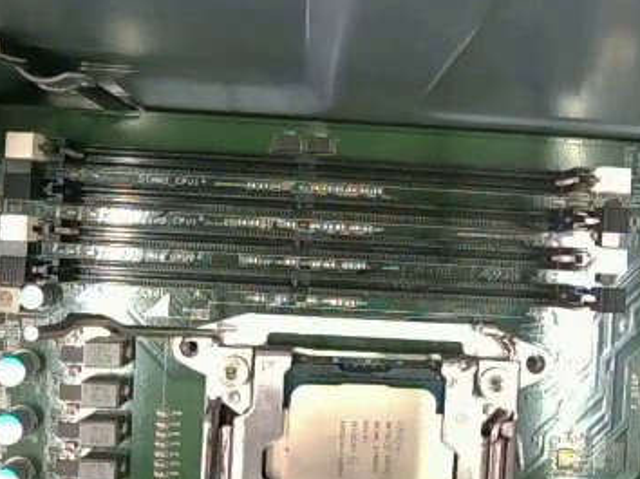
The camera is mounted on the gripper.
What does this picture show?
It shows a close-up of a green circuit board with a row of long black memory slots above a processor held in a metal frame.
Please compare pixel <252, 4> and the socket near <237, 440> and say which is nearer to the camera.
pixel <252, 4>
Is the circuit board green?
Yes, the board is green.
distance from camera to the cpu near <353, 447> (m)?
0.188 m
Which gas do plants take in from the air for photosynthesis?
Carbon dioxide
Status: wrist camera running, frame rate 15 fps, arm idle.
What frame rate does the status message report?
15 fps
